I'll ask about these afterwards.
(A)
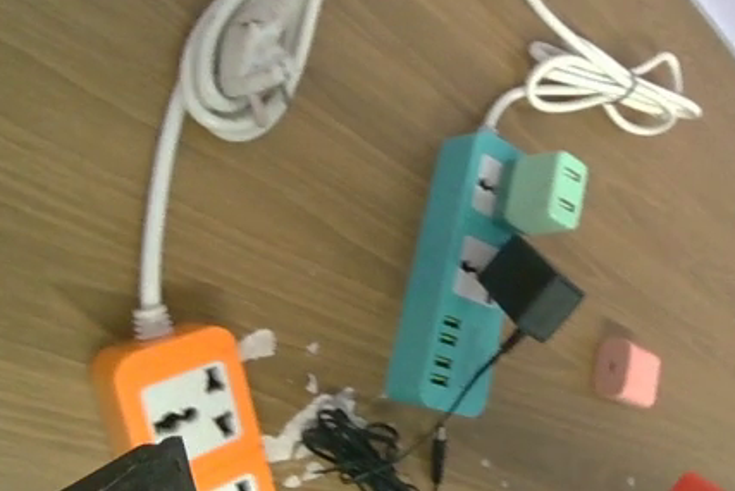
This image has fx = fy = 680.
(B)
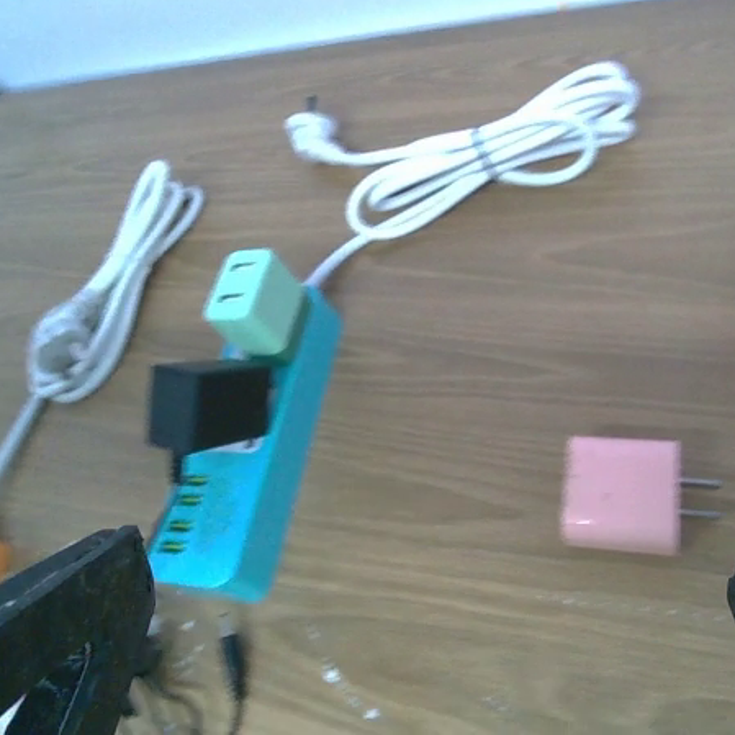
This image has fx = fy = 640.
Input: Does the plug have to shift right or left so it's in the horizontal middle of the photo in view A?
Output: left
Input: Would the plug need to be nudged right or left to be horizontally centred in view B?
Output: right
